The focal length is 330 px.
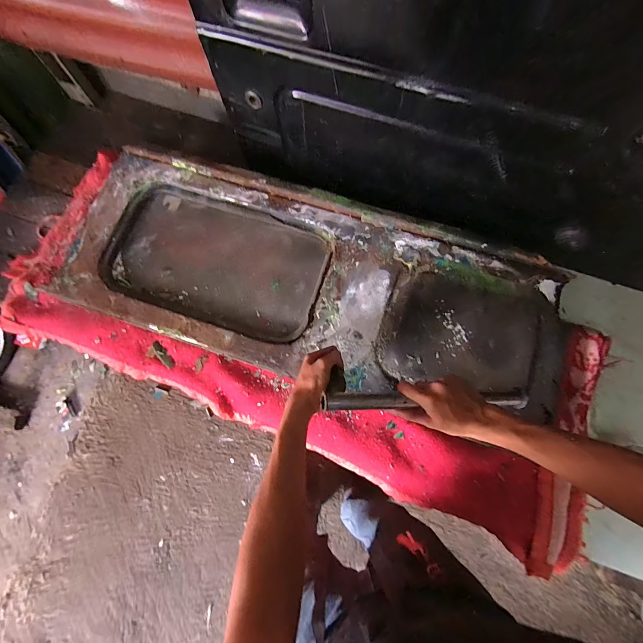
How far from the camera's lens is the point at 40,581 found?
1.15 metres

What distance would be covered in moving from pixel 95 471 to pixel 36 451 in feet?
1.21

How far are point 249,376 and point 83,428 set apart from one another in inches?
41.40

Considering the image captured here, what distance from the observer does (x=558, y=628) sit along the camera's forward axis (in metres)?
1.07

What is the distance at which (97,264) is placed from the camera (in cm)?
67.6

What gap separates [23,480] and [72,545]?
0.40 metres

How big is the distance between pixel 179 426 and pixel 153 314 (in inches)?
31.74

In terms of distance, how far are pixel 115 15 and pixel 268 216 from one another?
46.8 cm

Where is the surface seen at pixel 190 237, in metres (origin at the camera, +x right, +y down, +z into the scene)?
(-0.281, -0.181, 0.704)

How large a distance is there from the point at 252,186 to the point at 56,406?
1.37 meters

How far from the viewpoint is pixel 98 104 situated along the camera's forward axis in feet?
2.87

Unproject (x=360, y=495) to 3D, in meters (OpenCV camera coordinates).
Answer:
(0.140, 0.625, 1.175)

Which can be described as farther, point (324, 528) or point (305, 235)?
point (324, 528)

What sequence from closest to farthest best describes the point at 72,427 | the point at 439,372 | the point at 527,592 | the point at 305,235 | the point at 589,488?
the point at 589,488 → the point at 439,372 → the point at 305,235 → the point at 527,592 → the point at 72,427

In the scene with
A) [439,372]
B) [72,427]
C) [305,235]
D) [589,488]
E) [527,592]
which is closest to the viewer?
[589,488]

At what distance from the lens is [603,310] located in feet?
2.29

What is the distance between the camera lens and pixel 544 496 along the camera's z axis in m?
0.60

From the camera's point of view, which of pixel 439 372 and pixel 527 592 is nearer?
pixel 439 372

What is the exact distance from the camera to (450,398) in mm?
458

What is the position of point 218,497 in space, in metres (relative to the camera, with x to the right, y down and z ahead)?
(-0.386, 0.658, 1.226)

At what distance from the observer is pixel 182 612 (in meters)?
1.13

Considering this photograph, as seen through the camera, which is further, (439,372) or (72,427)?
(72,427)

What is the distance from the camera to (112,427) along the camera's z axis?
1.30 m
